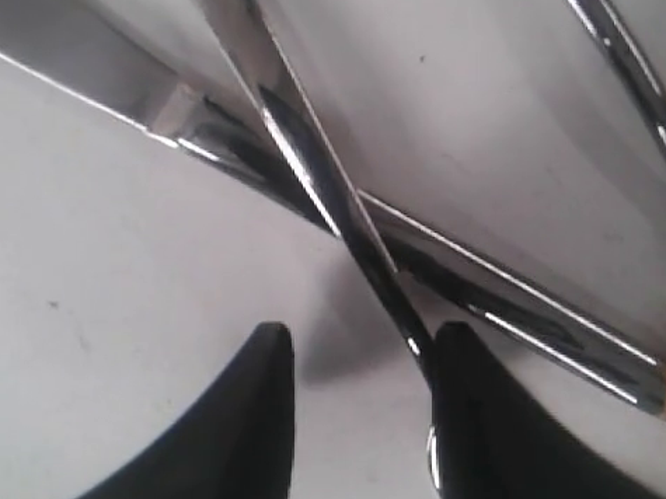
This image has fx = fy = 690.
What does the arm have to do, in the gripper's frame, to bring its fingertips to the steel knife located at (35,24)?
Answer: Left 5.6 cm, then up 5.6 cm, then forward 2.0 cm.
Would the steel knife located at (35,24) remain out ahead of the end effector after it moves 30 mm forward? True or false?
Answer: False.
